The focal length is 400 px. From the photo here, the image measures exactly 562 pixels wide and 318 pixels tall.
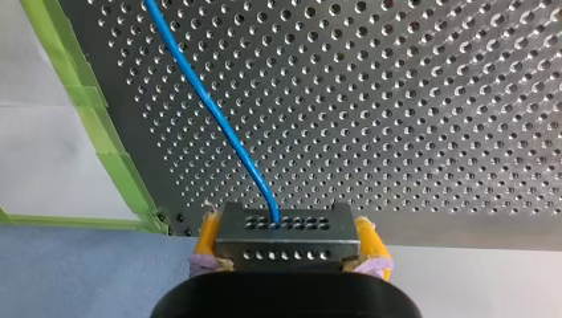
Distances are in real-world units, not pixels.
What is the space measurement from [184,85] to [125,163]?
0.507 ft

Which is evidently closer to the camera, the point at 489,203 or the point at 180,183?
the point at 489,203

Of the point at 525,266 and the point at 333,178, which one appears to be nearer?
the point at 333,178

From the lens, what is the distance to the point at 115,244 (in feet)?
2.332

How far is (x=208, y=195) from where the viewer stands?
500 mm

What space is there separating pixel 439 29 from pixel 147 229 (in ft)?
1.521

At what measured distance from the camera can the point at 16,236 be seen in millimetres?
714

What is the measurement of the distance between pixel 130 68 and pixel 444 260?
641 mm

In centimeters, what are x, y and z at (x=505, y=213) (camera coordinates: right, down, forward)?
(24.0, 4.7, 43.1)

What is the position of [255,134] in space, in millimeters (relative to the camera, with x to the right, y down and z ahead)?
(-29, -38, 419)

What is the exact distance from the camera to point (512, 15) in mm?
297

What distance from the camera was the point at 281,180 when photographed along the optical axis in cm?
45.8

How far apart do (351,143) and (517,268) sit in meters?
0.534

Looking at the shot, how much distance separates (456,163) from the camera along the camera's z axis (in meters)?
0.397

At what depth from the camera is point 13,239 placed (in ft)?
2.349

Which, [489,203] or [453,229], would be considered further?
[453,229]

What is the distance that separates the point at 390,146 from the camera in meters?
0.401
